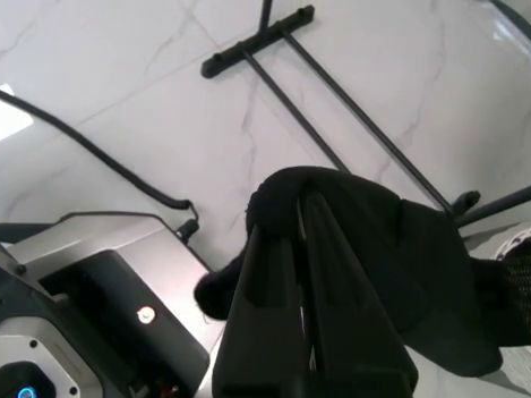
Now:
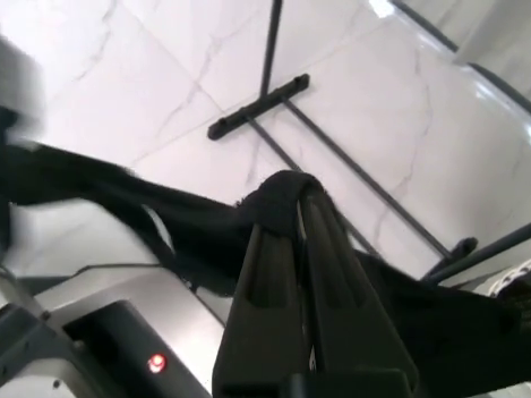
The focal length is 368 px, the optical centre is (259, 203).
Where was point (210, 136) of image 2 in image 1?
[203, 74]
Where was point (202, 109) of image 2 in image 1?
[195, 42]
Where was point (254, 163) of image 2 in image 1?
[251, 105]
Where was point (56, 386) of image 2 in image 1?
[32, 346]
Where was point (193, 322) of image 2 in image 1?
[184, 274]
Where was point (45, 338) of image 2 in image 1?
[20, 294]
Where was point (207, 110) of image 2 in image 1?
[201, 44]
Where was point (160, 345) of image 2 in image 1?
[149, 296]
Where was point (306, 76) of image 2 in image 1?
[310, 8]
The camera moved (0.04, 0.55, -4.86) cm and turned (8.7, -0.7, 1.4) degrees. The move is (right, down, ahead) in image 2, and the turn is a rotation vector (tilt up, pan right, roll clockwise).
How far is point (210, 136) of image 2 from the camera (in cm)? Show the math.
In image 1: (203, 74)
Lens distortion: small
Without the rotation = (203, 74) rotated by (-8.7, 0.7, -1.4) degrees = (207, 135)
Shift in x = 207 - 210 = -3 px, too small to triangulate
Depth ~ 110.4 cm
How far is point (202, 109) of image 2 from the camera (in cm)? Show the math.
In image 1: (195, 42)
Lens distortion: small
Without the rotation = (195, 42) rotated by (-8.7, 0.7, -1.4) degrees = (200, 107)
Shift in x = 200 - 202 = -2 px, too small to triangulate
Depth ~ 115.4 cm
